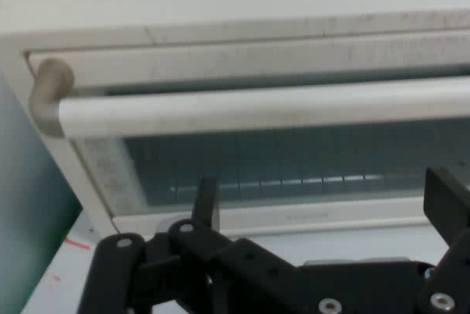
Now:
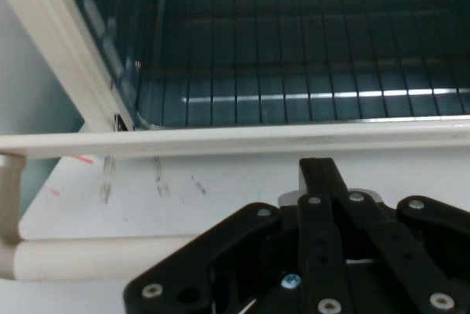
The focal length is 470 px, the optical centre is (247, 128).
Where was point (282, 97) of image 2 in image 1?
[257, 185]
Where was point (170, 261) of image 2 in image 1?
on the gripper
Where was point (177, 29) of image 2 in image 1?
hidden
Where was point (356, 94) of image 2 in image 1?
[321, 181]
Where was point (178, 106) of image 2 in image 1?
[166, 196]
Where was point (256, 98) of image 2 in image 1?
[235, 186]
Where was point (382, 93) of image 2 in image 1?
[343, 180]
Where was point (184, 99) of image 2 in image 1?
[172, 189]
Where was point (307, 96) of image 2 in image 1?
[279, 184]
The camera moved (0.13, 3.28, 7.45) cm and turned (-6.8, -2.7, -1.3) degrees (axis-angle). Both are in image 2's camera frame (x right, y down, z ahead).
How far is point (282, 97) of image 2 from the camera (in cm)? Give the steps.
Same point in image 1: (257, 185)
Lens distortion: small
Without the rotation = (257, 185) rotated by (6.8, 2.7, 1.3) degrees = (278, 129)
Parallax in y = 129 - 97 = 32 px
Pixels from centre = 129 - 128 = 1 px
Depth = (focal length * move down - pixels from centre * move ahead) / parallax = (470 * 3.28 - 1 * 7.45) / 32 = (1541.6 - 7.45) / 32 = 1534.15 / 32 = 47.9 cm
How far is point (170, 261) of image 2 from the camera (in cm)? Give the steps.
Same point in image 1: it moves with the camera, so can't triangulate
Estimated depth ≈ 11.9 cm
